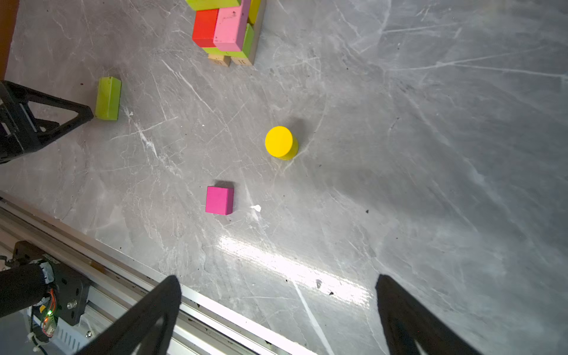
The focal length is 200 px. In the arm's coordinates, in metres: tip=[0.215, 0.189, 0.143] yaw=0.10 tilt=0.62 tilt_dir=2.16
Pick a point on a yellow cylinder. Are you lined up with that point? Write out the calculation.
Yellow cylinder: at (281, 143)
Going straight down, the gripper lands at: (313, 230)
Offset right in the picture ≈ -0.028 m
Offset up in the picture ≈ 0.086 m
Picture right, in the arm's axes = (cos(yaw), sin(yaw)) = (cos(0.10), sin(0.10)) = (0.995, 0.100)
Picture up, in the arm's axes = (-sin(yaw), cos(yaw)) = (-0.100, 0.995)
Move = offset right · picture right + offset up · picture up = -0.028 · (0.995, 0.100) + 0.086 · (-0.100, 0.995) = (-0.036, 0.083) m
Goal = tip + move = (0.215, 0.189) + (-0.036, 0.083) = (0.179, 0.272) m
Distance to move = √((-0.036)² + 0.083²) = 0.090 m
Lined up (within 0.02 m)? 0.090 ≥ 0.02, so no
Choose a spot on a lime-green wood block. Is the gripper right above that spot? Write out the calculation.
Lime-green wood block: at (249, 35)
Going straight down, the gripper lands at: (313, 230)
Offset right in the picture ≈ -0.066 m
Offset up in the picture ≈ 0.209 m
Picture right, in the arm's axes = (cos(yaw), sin(yaw)) = (cos(0.10), sin(0.10)) = (0.995, 0.100)
Picture up, in the arm's axes = (-sin(yaw), cos(yaw)) = (-0.100, 0.995)
Move = offset right · picture right + offset up · picture up = -0.066 · (0.995, 0.100) + 0.209 · (-0.100, 0.995) = (-0.087, 0.201) m
Goal = tip + move = (0.215, 0.189) + (-0.087, 0.201) = (0.128, 0.390) m
Distance to move = √((-0.087)² + 0.201²) = 0.219 m
Lined up (within 0.02 m)? 0.219 ≥ 0.02, so no
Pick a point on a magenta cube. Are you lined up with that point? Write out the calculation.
Magenta cube: at (219, 195)
Going straight down, the gripper lands at: (313, 230)
Offset right in the picture ≈ -0.109 m
Offset up in the picture ≈ 0.035 m
Picture right, in the arm's axes = (cos(yaw), sin(yaw)) = (cos(0.10), sin(0.10)) = (0.995, 0.100)
Picture up, in the arm's axes = (-sin(yaw), cos(yaw)) = (-0.100, 0.995)
Move = offset right · picture right + offset up · picture up = -0.109 · (0.995, 0.100) + 0.035 · (-0.100, 0.995) = (-0.112, 0.024) m
Goal = tip + move = (0.215, 0.189) + (-0.112, 0.024) = (0.103, 0.213) m
Distance to move = √((-0.112)² + 0.024²) = 0.115 m
Lined up (within 0.02 m)? 0.115 ≥ 0.02, so no
